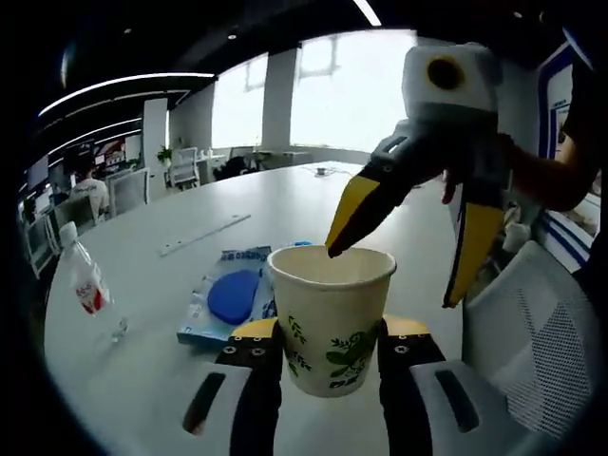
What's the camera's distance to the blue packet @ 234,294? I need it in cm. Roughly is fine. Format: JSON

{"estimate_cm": 27}

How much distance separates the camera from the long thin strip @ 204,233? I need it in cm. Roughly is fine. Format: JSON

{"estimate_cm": 46}

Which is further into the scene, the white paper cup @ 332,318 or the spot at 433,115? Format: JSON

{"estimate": "spot at 433,115"}

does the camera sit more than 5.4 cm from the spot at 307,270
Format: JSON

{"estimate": true}

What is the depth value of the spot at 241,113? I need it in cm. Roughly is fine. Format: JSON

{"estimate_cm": 304}

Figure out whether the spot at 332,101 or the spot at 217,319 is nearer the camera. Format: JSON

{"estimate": "spot at 217,319"}

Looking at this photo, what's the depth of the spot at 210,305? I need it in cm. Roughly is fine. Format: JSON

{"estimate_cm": 24}

